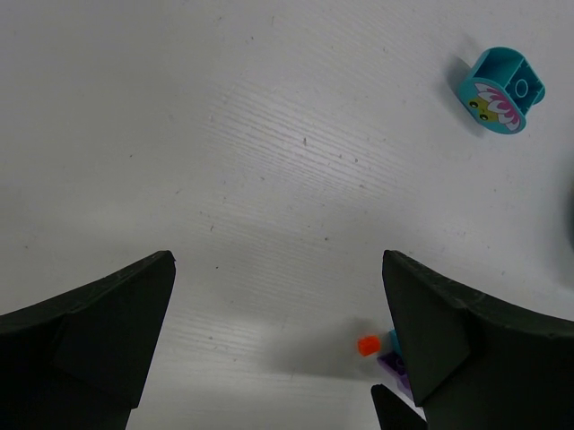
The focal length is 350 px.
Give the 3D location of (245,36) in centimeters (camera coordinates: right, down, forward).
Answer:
(-2.8, -11.7, 22.1)

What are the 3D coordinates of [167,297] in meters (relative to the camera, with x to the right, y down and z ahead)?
(-0.051, 0.032, 0.145)

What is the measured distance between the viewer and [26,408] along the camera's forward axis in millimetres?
70

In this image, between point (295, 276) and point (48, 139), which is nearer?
point (48, 139)

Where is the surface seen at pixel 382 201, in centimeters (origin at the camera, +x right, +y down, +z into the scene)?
(7.3, -1.5, 27.5)

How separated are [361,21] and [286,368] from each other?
26.1 centimetres

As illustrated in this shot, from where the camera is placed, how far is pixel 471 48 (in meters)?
0.287

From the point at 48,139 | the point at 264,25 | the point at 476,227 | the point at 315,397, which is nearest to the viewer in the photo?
the point at 48,139

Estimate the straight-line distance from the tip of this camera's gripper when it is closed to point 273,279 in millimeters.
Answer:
104

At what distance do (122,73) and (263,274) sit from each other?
0.153m

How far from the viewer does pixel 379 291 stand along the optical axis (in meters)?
0.285

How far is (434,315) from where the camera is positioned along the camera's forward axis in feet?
0.319

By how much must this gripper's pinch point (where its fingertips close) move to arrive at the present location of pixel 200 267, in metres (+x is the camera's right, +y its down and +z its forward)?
(-0.053, 0.015, 0.081)

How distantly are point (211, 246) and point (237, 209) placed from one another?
0.030m

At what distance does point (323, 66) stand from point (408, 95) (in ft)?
0.246

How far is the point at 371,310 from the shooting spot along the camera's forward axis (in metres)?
0.285

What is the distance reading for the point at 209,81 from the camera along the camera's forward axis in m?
0.217

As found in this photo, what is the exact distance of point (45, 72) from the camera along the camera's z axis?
0.186m

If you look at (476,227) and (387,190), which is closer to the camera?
(387,190)

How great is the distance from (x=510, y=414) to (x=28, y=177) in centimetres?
23.0

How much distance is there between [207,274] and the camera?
23.3cm

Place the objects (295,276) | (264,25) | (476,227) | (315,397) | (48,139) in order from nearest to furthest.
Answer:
(48,139)
(264,25)
(295,276)
(315,397)
(476,227)

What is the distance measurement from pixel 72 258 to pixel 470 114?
31.6cm

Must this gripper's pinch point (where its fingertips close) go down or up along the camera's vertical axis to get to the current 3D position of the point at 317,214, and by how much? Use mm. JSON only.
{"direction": "up", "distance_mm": 20}

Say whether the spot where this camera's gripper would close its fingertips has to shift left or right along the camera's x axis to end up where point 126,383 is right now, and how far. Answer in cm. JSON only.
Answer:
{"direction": "left", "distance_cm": 4.5}

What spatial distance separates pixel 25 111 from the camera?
185mm

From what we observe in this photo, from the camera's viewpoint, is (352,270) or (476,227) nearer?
(352,270)
